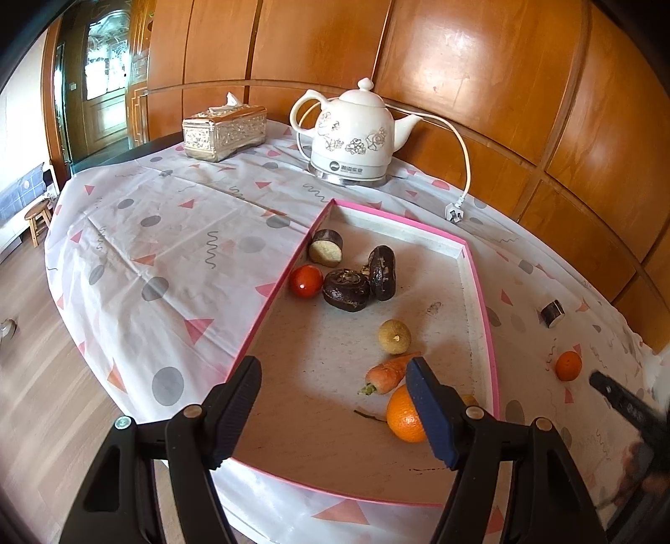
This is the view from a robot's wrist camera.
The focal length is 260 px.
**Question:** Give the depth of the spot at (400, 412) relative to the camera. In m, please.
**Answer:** 0.140 meters

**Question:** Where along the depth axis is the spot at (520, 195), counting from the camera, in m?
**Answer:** 0.399 meters

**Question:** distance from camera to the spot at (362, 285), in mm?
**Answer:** 218 millimeters

